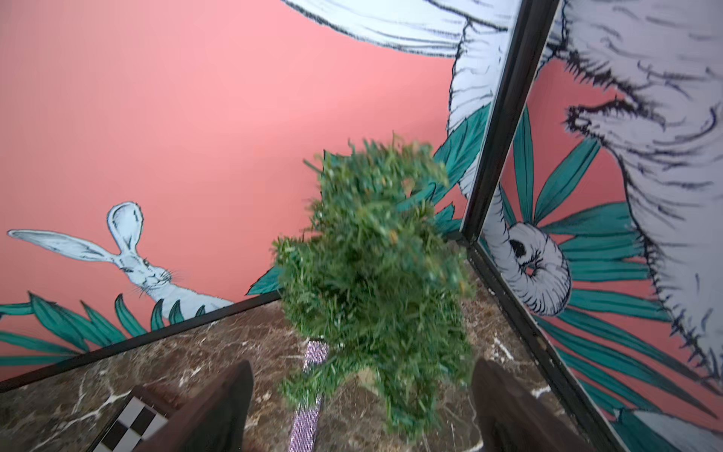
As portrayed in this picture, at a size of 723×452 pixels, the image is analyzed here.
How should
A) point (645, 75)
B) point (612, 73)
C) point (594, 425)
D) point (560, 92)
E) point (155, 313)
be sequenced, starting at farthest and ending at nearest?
point (155, 313) > point (594, 425) > point (560, 92) > point (612, 73) > point (645, 75)

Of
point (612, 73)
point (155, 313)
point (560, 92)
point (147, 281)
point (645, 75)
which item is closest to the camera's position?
point (645, 75)

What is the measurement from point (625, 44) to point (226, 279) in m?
0.68

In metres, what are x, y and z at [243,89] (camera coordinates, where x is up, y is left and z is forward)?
(0.168, 0.145, 0.318)

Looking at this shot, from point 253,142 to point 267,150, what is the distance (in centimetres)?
2.1

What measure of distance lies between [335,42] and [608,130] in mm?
334

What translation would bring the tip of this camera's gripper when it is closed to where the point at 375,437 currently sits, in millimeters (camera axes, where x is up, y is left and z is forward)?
(-244, -27, 294)

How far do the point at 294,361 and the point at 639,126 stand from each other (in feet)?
1.86

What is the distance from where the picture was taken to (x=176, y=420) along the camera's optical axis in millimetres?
65

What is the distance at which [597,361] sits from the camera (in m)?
0.38

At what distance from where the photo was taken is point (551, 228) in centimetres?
40.6

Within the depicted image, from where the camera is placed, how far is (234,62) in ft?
0.98

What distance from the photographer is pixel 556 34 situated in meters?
0.32

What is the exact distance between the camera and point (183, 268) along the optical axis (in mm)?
483

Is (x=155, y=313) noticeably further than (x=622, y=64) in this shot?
Yes

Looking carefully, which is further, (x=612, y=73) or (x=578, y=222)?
(x=578, y=222)

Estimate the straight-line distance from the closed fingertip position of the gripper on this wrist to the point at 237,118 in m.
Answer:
0.35

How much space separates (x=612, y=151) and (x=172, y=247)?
650 mm

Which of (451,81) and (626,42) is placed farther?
(451,81)

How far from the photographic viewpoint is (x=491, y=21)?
0.33 m

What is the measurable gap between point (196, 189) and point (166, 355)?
0.35 meters

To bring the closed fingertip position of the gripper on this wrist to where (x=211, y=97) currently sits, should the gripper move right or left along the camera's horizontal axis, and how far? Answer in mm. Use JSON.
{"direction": "left", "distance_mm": 183}

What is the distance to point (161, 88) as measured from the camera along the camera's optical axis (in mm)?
295

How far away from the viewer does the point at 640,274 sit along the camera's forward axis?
295 mm

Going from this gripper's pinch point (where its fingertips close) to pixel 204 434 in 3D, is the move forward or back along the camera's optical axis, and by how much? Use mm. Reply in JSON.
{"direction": "back", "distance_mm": 27}

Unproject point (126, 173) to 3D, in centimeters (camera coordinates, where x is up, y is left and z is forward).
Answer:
(7.5, 31.6, 34.5)

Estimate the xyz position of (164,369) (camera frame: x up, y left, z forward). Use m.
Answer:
(-0.252, 0.381, 0.497)
